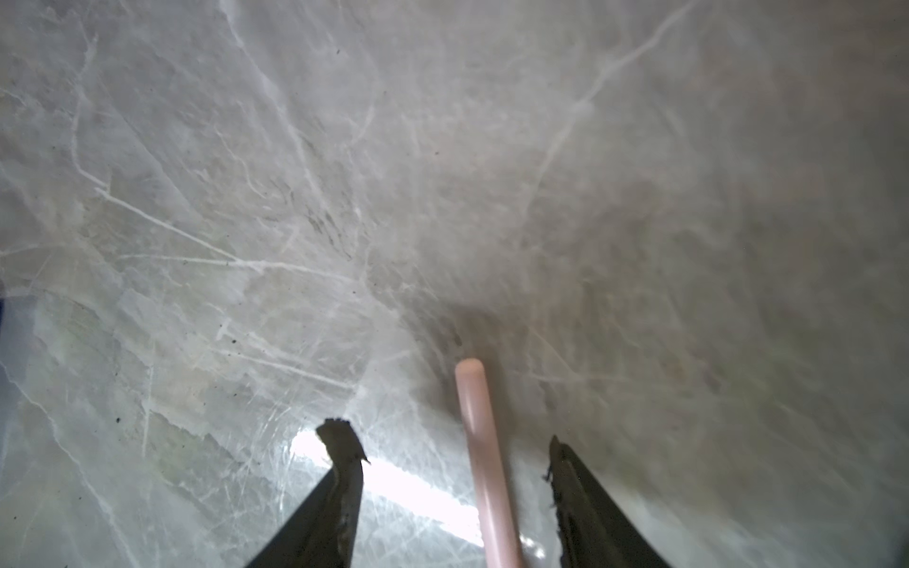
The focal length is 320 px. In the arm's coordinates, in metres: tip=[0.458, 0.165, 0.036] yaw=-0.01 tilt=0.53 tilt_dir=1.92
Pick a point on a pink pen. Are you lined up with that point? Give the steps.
Pink pen: at (497, 525)
Going straight down, the gripper lands at: (461, 436)
Error right in the picture: about 0.012 m
Error up in the picture: about -0.026 m
Picture right, in the arm's axes = (cos(yaw), sin(yaw)) = (cos(-0.01), sin(-0.01)) = (1.000, -0.010)
Picture up, in the arm's axes = (-sin(yaw), cos(yaw)) = (0.010, 1.000)
Move = error right * picture right + error up * picture up = 0.012 * (1.000, -0.010) + (-0.026) * (0.010, 1.000) = (0.012, -0.026) m
Goal = tip + move = (0.458, 0.165) + (0.012, -0.026) = (0.470, 0.139) m
Distance to move = sqrt(0.012^2 + (-0.026)^2) = 0.029 m
Lined up (within 0.02 m)? 0.029 >= 0.02, so no
